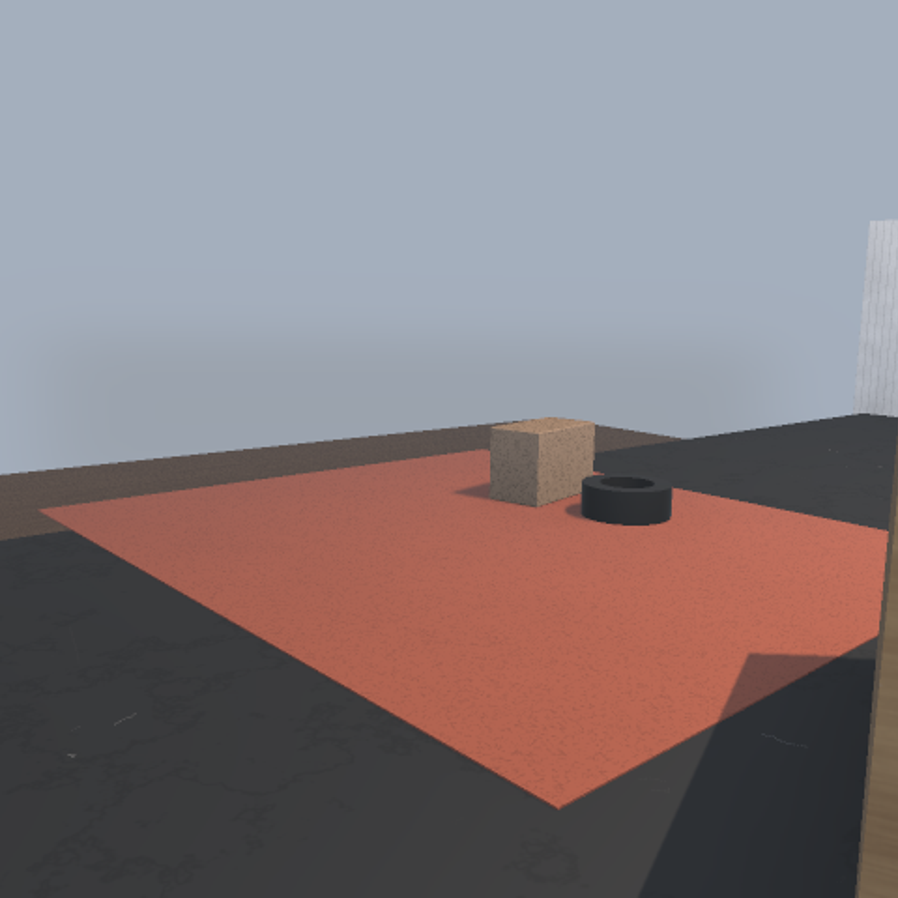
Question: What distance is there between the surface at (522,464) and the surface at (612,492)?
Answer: about 6 centimeters

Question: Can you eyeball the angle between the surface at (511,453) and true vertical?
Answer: about 0°

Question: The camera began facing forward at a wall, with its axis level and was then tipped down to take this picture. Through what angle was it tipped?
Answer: about 10°

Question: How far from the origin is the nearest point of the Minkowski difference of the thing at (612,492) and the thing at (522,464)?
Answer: about 2 centimeters

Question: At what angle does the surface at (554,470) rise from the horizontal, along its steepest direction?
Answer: about 90°

